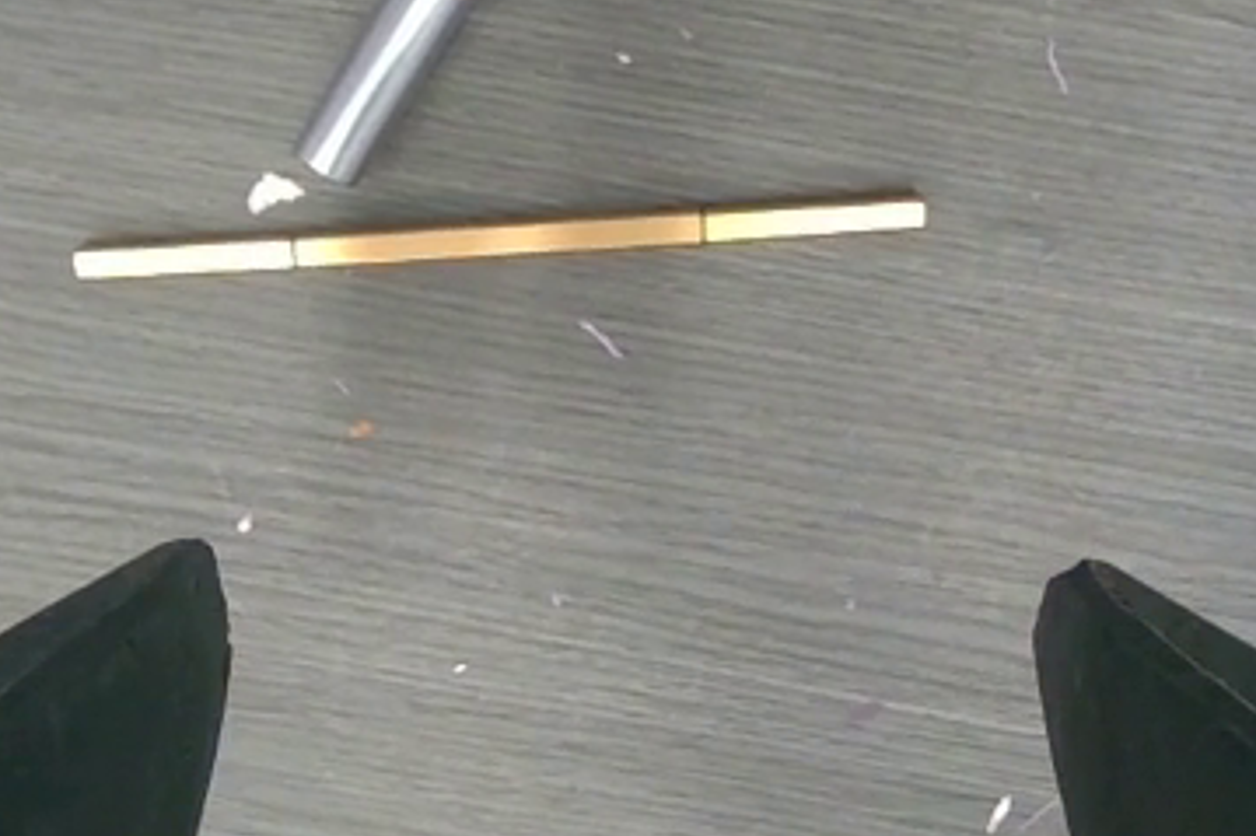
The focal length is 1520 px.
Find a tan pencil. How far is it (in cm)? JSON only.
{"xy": [792, 218], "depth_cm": 27.1}
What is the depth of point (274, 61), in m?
0.269
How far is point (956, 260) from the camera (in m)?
0.278
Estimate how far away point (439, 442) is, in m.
0.284
